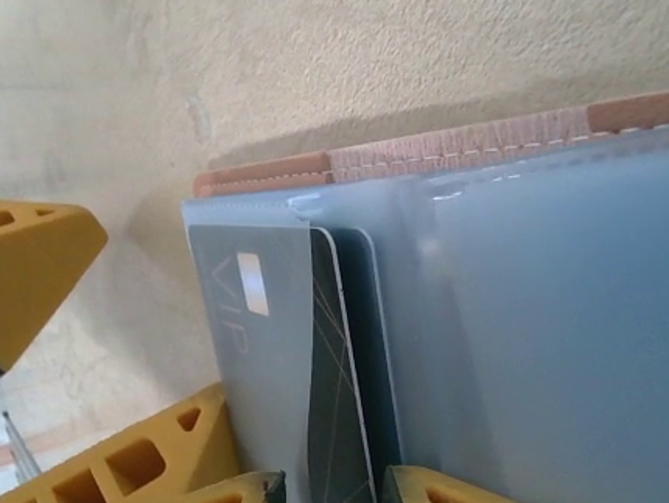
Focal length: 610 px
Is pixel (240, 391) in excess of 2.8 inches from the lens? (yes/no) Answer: Yes
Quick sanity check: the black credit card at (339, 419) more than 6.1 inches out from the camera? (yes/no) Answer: No
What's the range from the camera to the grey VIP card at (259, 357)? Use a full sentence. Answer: The photo places the grey VIP card at (259, 357) at a depth of 4.6 inches.
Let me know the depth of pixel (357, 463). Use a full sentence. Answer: The distance between the lens and pixel (357, 463) is 3.9 inches.
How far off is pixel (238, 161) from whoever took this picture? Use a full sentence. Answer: The range from the camera to pixel (238, 161) is 5.3 inches.
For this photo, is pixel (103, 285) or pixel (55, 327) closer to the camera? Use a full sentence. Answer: Of pixel (103, 285) and pixel (55, 327), the one in front from the camera's view is pixel (103, 285).
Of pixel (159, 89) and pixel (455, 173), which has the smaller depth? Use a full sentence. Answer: In the depth comparison of pixel (159, 89) and pixel (455, 173), the closer one is pixel (455, 173).
